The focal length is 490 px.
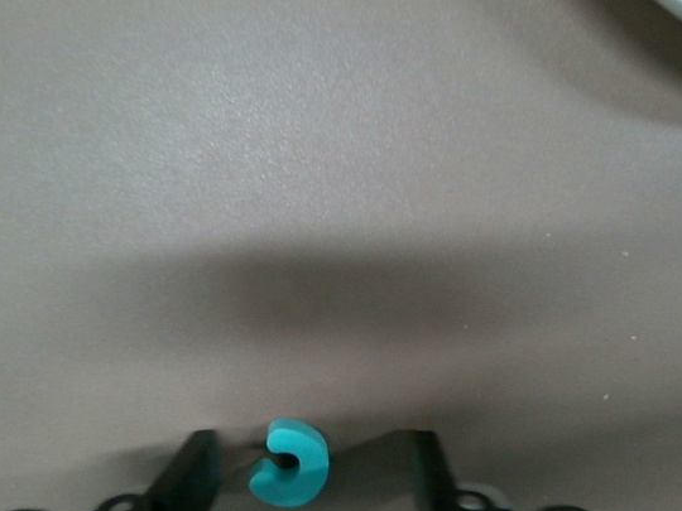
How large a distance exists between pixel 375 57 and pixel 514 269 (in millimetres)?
76

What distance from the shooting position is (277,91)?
14.2cm

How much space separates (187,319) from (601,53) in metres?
0.147

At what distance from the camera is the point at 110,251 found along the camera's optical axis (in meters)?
0.143

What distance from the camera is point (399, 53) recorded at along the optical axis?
0.469ft

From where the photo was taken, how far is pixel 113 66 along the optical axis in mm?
139

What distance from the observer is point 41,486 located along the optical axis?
14.8 cm

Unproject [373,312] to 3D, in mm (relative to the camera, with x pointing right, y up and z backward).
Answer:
(10, -17, -149)

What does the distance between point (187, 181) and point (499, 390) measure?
11.5 cm

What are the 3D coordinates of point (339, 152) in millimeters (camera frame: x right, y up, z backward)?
(-1, 30, -145)

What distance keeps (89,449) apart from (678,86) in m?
0.211

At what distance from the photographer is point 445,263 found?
0.149 metres

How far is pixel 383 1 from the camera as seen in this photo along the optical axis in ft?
0.464

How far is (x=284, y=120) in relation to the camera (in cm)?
14.3

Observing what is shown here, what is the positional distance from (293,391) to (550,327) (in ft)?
0.272

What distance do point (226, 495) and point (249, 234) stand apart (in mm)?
83

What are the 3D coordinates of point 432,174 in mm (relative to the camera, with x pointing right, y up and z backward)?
(27, 24, -147)

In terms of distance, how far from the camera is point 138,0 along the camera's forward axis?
138mm
